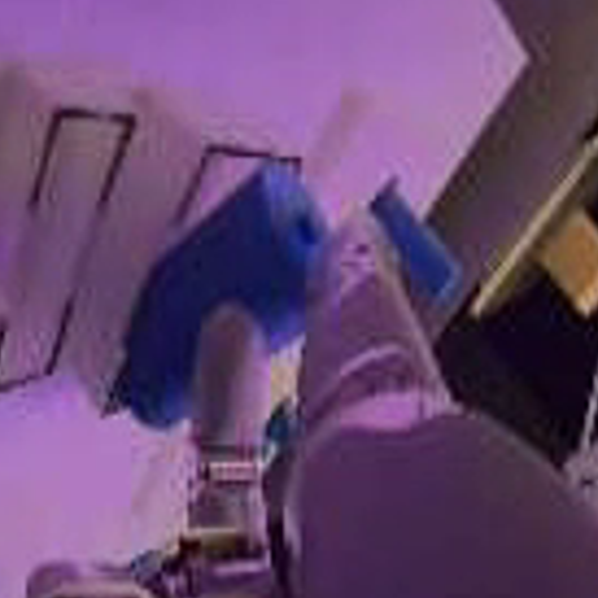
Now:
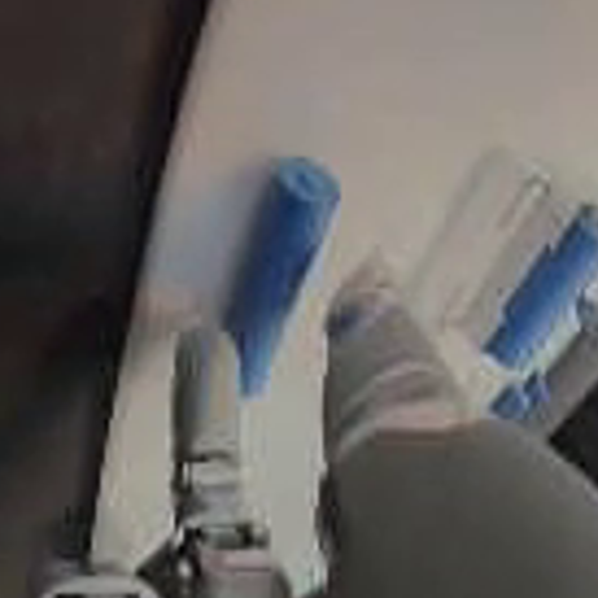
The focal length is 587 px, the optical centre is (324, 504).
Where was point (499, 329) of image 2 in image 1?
[130, 376]
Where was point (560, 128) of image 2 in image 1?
[175, 36]
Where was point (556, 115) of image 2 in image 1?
[152, 9]
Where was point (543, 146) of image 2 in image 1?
[142, 68]
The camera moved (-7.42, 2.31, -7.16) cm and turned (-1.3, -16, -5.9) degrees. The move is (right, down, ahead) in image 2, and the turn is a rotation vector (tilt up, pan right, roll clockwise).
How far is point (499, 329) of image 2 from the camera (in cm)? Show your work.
Same point in image 1: (130, 376)
Lens distortion: too large to triangulate
Depth ≈ 22.1 cm
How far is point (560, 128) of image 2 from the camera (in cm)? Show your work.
Same point in image 1: (175, 36)
Lens distortion: too large to triangulate
Depth ≈ 17.7 cm
